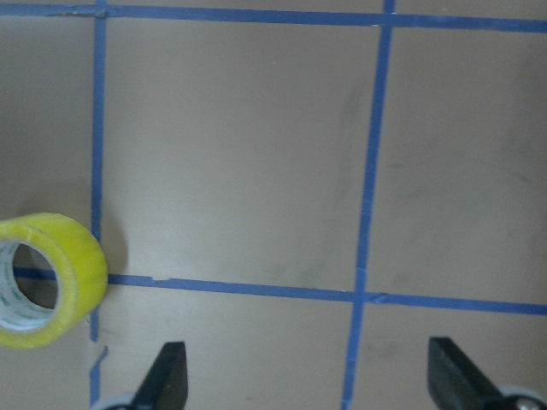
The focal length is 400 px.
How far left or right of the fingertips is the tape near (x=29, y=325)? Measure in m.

left by 0.231 m

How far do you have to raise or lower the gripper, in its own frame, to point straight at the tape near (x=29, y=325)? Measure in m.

down by 0.070 m

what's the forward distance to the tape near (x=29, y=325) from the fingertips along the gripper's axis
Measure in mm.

about 184 mm

